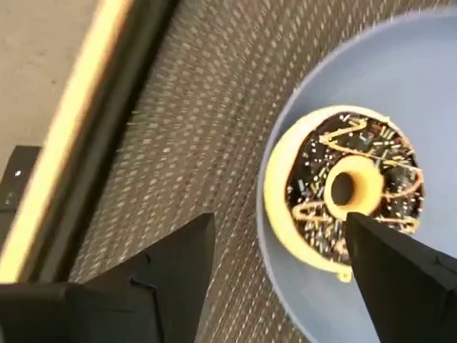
**By how much, and which way, is the brown donut at pixel 347,186 off to the side of the gripper (millimeters)? A rough figure will do. Number only. Positive means right.**
36

**Question for the scene: gripper goes 20 millimeters ahead in its facing direction — is the brown donut at pixel 347,186 still beyond it? Yes or no?**
Yes.

